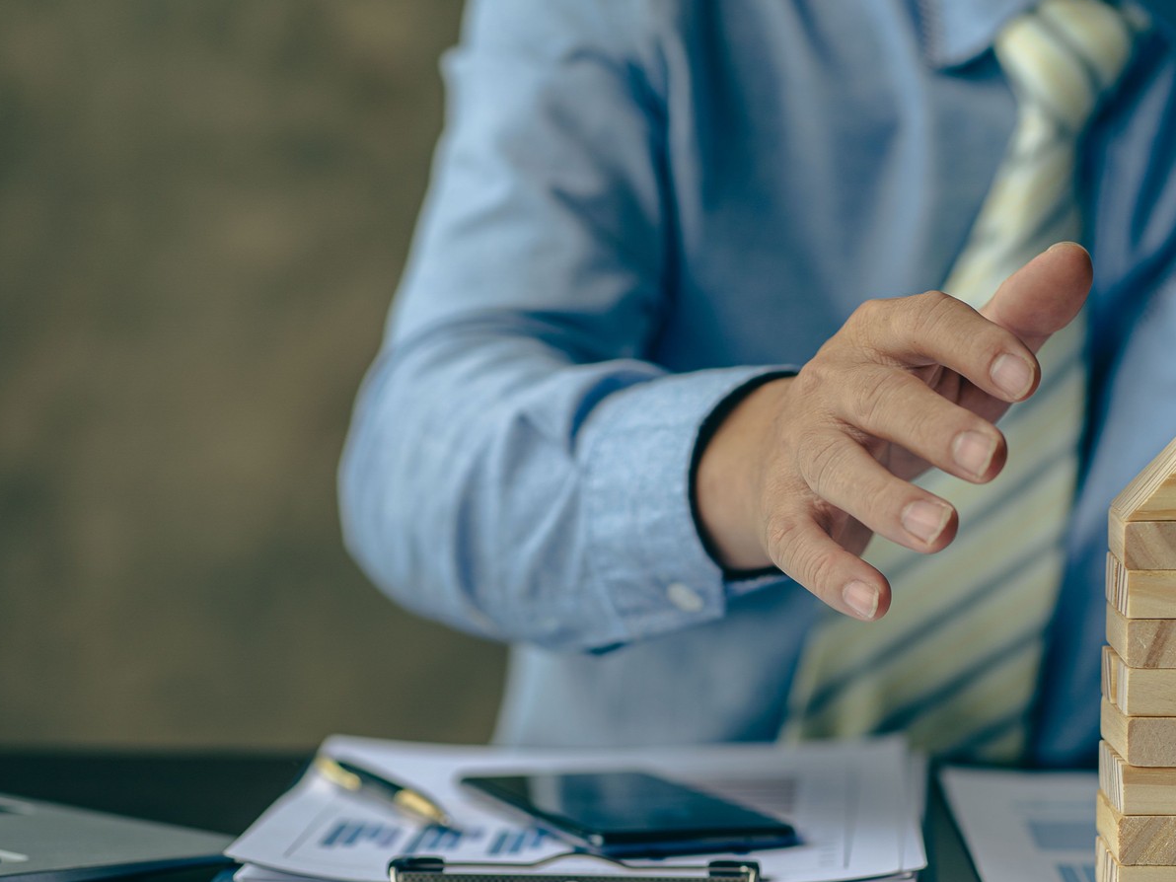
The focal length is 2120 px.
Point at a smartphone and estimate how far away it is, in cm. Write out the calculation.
Position in the image: (634, 811)
Endpoints: (461, 780), (797, 841)
Span in the image = sqrt((797 - 461)^2 + (841 - 780)^2) = 341 px
True span: about 11.2 cm
Distance = focal length * true span / span in the image = 2120 * 11.2 / 341 = 69.6 cm
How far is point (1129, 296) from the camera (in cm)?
91.5
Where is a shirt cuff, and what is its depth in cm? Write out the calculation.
Position in the image: (655, 500)
Endpoints: (644, 636), (669, 373)
Span in the image = sqrt((669 - 644)^2 + (636 - 373)^2) = 264 px
True span: about 9.1 cm
Distance = focal length * true span / span in the image = 2120 * 9.1 / 264 = 73.1 cm
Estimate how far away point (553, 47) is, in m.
0.915
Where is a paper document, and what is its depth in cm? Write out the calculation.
Position in the image: (773, 782)
Endpoints: (233, 845), (920, 805)
Span in the image = sqrt((920 - 233)^2 + (845 - 805)^2) = 688 px
True span: about 23.3 cm
Distance = focal length * true span / span in the image = 2120 * 23.3 / 688 = 71.8 cm
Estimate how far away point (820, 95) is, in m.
0.910
